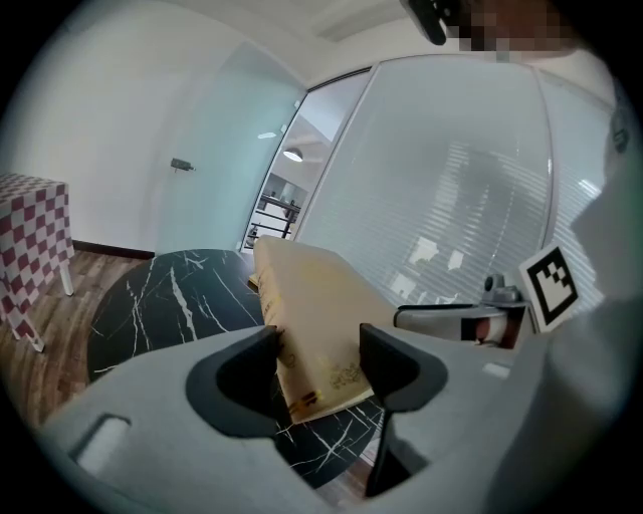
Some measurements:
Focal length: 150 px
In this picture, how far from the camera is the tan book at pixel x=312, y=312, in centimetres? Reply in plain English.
The z-distance from the camera to the tan book at pixel x=312, y=312 is 10.8 centimetres.
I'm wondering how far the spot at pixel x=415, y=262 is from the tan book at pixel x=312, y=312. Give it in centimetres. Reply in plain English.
As the crow flies, the tan book at pixel x=312, y=312 to the spot at pixel x=415, y=262 is 53.6 centimetres.
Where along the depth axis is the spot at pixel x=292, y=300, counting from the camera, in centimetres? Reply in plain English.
Along the camera's viewing axis, the spot at pixel x=292, y=300 is 10.9 centimetres out.
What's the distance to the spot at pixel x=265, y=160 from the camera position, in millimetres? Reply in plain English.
From the viewpoint of this photo, the spot at pixel x=265, y=160 is 1345 millimetres away.
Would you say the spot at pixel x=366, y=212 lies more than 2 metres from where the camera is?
nope
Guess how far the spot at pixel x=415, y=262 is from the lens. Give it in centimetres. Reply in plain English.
The spot at pixel x=415, y=262 is at a depth of 50.7 centimetres.
